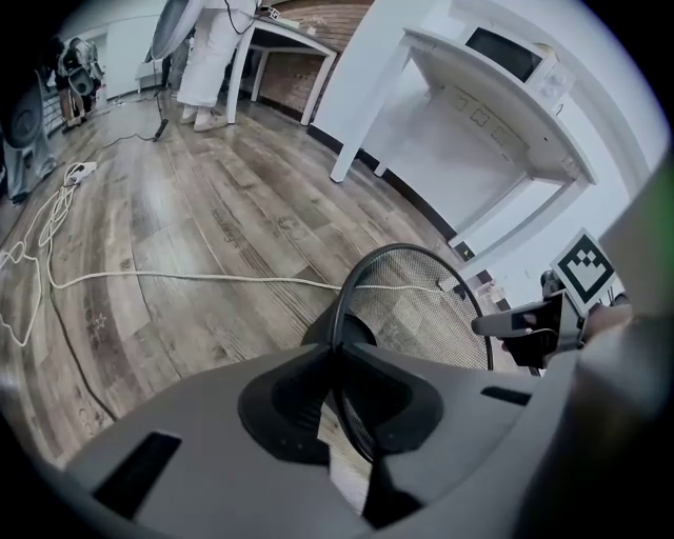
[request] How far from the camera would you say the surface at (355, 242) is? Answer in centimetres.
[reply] 57.7 centimetres
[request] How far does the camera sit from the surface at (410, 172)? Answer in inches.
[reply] 37.9 inches
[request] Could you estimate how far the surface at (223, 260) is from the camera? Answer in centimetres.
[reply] 35.1 centimetres
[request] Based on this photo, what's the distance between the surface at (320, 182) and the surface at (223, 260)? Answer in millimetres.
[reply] 574 millimetres
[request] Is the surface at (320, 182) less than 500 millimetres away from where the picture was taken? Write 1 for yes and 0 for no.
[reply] 0
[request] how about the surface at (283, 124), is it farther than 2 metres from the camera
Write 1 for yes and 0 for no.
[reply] 0
